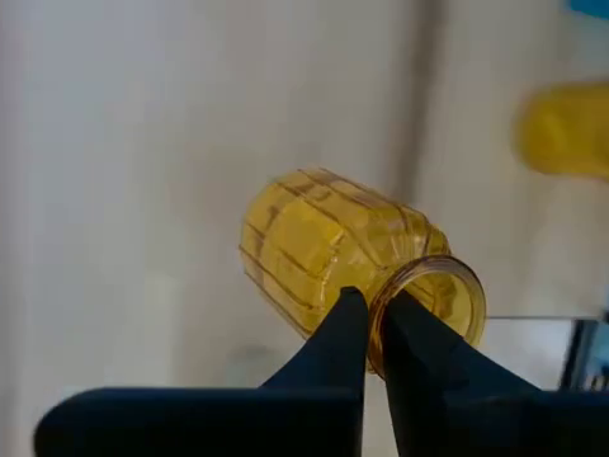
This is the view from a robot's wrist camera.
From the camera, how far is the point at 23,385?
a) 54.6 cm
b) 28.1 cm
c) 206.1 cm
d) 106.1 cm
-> b)
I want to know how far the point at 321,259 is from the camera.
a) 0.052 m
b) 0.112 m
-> b)
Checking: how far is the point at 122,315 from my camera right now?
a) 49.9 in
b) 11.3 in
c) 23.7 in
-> b)
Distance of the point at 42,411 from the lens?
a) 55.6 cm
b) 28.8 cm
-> b)
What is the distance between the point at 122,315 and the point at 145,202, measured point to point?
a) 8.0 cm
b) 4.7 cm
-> a)
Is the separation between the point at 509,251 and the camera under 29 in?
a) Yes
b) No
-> a)
